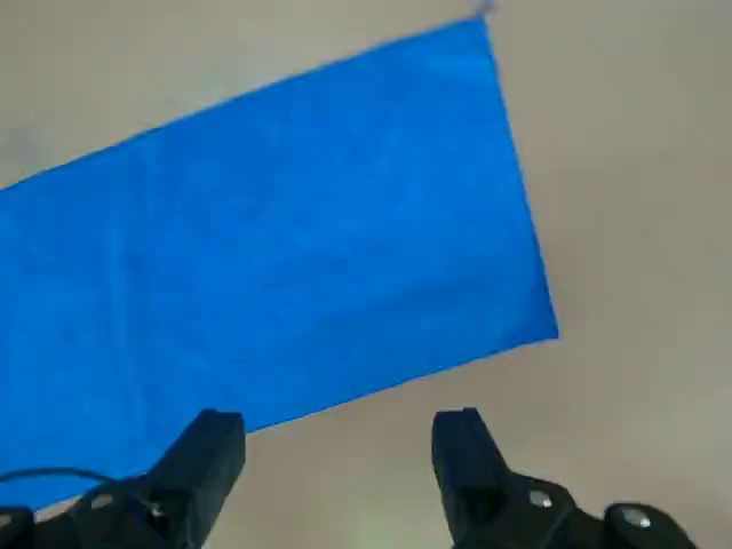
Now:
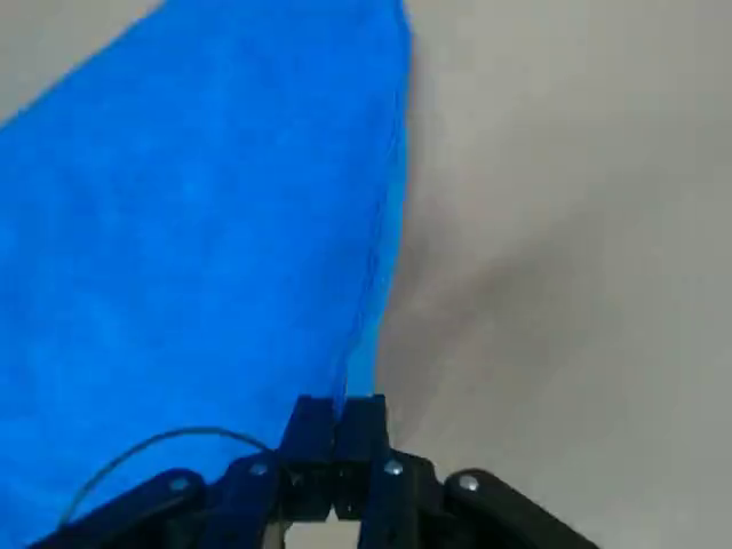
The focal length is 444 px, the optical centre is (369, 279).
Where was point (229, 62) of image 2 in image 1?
[388, 103]
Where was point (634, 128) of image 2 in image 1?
[610, 206]
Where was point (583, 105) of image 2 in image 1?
[585, 186]
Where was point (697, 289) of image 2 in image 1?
[621, 310]
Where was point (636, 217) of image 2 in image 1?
[598, 259]
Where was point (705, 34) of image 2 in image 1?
[659, 165]
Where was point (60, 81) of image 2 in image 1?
[278, 84]
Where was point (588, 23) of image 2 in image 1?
[600, 140]
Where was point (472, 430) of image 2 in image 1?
[469, 368]
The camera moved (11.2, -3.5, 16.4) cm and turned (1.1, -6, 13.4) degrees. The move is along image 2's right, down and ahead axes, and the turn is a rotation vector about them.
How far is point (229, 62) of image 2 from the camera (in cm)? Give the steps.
Match in image 1: (388, 103)
Lens distortion: small
With the camera's turn undone = (388, 103) rotated by (-1.1, 6, -13.4) degrees = (394, 107)
Parallax in x = 394 − 229 = 165 px
Pixels from centre = 394 − 369 = 25 px
Depth = (focal length × move right − pixels from centre × move ahead) / parallax = (444 × 11.2 − 25 × 16.4) / 165 = (4972.8 − 410) / 165 = 4562.8 / 165 = 27.7 cm
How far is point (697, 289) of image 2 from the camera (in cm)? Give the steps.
Match in image 1: (621, 310)
Lens distortion: small
With the camera's turn undone = (621, 310) rotated by (-1.1, 6, -13.4) degrees = (688, 252)
Parallax in y = 252 − 289 = -37 px
Pixels from centre = 252 − 279 = -27 px
Depth = (focal length × move down − pixels from centre × move ahead) / parallax = (444 × (-3.5) − (-27) × 16.4) / (-37) = (-1554 − (-442.8)) / (-37) = -1111.2 / (-37) = 30.0 cm
